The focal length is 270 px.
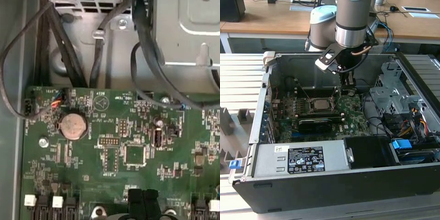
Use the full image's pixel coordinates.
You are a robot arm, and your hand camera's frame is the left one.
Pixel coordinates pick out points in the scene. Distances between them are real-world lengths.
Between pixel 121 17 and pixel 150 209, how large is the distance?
0.16 m

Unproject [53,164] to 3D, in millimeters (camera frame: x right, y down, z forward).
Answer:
(-44, 43, 220)

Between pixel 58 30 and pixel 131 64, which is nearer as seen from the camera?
pixel 131 64

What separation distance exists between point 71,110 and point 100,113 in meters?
0.02

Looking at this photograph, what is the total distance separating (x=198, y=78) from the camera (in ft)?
0.73

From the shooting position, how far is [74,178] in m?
0.22

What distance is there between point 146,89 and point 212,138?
0.07 metres

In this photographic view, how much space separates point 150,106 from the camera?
214 mm

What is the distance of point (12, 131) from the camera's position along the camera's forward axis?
20.7cm

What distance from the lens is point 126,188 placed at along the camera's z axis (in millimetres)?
217

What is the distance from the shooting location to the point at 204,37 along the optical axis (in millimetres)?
131

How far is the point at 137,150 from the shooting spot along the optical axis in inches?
8.49

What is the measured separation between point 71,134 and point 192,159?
0.10 m

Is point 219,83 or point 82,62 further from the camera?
point 82,62

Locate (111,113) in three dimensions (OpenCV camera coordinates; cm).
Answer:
(0.2, 0.3, 21.7)

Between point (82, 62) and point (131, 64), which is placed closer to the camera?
point (131, 64)

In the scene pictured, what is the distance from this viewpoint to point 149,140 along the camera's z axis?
21.5 cm
